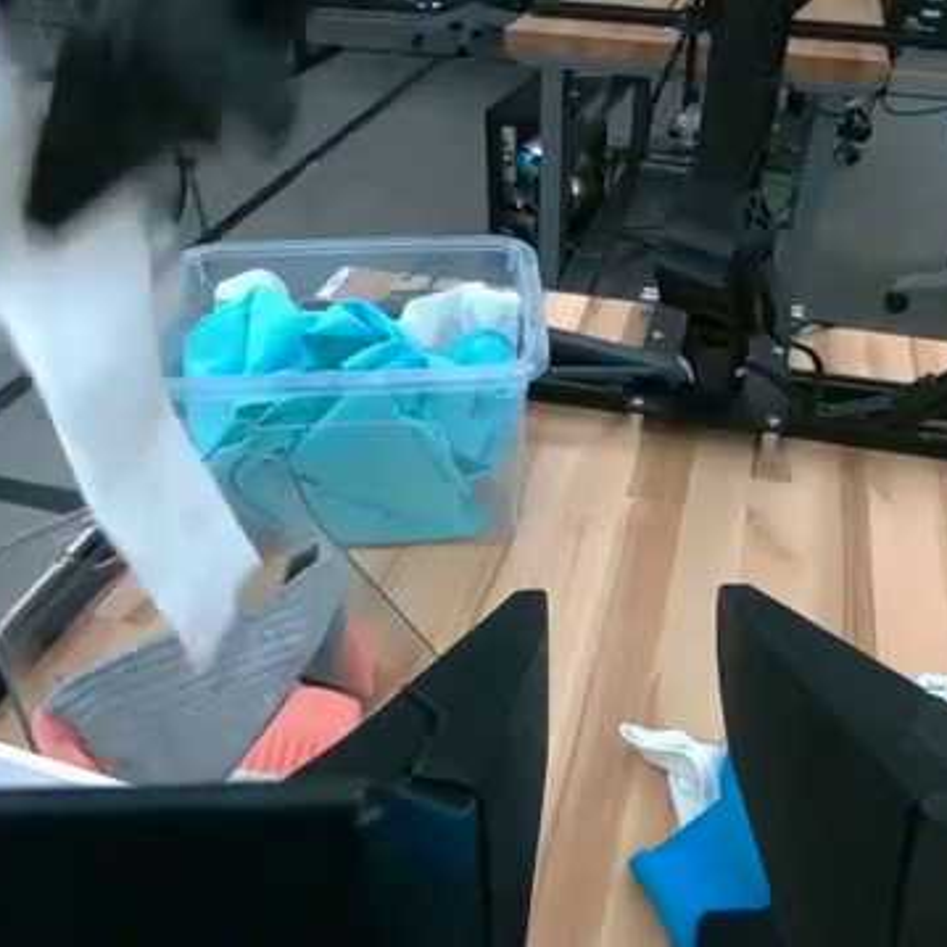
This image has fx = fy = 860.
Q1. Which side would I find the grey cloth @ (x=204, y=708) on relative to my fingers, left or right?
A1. Left.

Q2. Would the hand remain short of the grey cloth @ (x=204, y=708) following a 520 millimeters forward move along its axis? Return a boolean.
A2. false

